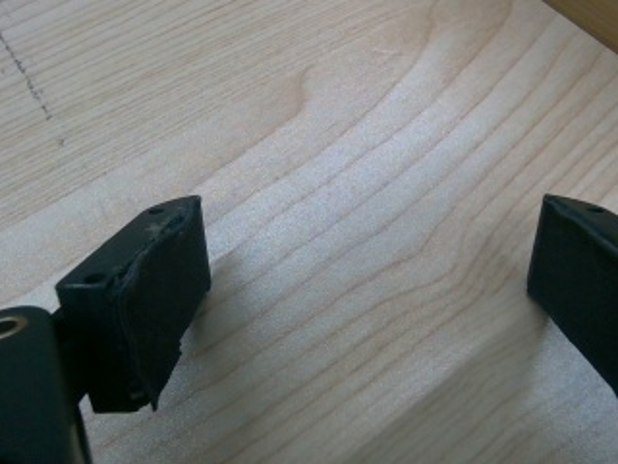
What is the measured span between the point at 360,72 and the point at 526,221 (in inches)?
2.59

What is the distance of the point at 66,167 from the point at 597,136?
14.9cm

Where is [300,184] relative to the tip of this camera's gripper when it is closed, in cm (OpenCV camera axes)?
(-1.5, -0.8, 0.6)

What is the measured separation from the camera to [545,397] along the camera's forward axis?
0.087 metres

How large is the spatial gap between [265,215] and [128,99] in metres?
0.058

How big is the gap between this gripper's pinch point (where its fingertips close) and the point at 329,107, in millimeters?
37

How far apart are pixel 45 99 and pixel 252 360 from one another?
0.330 ft

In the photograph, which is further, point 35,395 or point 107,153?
point 107,153

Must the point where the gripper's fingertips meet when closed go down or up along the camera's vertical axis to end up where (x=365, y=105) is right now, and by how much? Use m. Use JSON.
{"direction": "up", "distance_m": 0.033}

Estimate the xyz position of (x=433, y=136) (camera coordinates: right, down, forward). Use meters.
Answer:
(0.036, -0.027, 0.117)

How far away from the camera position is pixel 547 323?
0.305 feet

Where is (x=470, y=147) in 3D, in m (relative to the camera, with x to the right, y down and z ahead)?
(0.045, -0.024, 0.114)

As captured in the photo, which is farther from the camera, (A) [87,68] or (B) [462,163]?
(A) [87,68]

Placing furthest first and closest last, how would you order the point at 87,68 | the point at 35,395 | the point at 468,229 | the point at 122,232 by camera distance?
1. the point at 87,68
2. the point at 468,229
3. the point at 122,232
4. the point at 35,395

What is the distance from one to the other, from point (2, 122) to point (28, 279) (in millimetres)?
52

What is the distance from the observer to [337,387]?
91 millimetres

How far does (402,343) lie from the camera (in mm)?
94

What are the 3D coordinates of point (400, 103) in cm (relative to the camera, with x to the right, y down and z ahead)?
(2.7, -3.8, 12.2)

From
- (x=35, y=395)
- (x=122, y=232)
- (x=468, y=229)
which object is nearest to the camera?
(x=35, y=395)

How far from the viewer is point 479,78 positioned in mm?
125

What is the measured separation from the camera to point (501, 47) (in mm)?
129

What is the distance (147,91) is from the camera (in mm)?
129

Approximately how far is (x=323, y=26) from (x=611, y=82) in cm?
9.2

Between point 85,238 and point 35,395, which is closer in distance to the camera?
point 35,395

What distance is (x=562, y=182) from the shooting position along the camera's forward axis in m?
0.108

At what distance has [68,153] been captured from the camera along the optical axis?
0.398 ft

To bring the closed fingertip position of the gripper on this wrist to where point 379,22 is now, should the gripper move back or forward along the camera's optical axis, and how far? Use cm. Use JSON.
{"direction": "forward", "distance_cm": 3.0}
